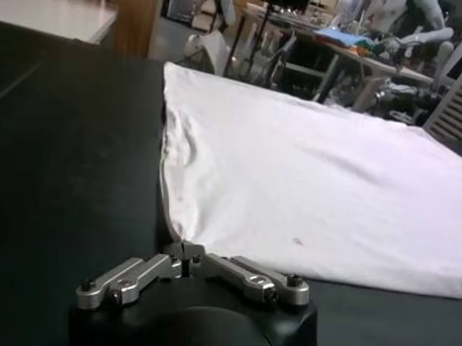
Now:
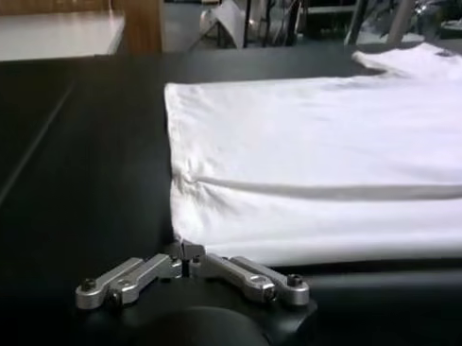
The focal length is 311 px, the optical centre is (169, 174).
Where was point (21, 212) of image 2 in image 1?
out of view
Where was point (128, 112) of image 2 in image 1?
[98, 112]
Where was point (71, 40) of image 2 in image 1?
[53, 16]
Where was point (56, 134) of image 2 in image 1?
[2, 115]
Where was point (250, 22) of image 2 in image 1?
[233, 59]
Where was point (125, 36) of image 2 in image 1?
[112, 32]
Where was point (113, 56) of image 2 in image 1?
[96, 46]
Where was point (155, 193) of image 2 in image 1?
[109, 223]
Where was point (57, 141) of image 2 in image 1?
[0, 123]
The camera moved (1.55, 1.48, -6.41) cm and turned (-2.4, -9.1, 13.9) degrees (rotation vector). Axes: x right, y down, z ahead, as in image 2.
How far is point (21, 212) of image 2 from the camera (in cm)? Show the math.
In image 1: out of view, so can't triangulate
Depth by eye ≈ 30.3 cm
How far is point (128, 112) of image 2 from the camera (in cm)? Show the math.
In image 1: (98, 112)
Lens distortion: small
Without the rotation = (98, 112) rotated by (2.4, 9.1, -13.9) degrees = (134, 113)
Disparity in x = 134 − 128 = 6 px, too small to triangulate
Depth by eye ≈ 45.9 cm
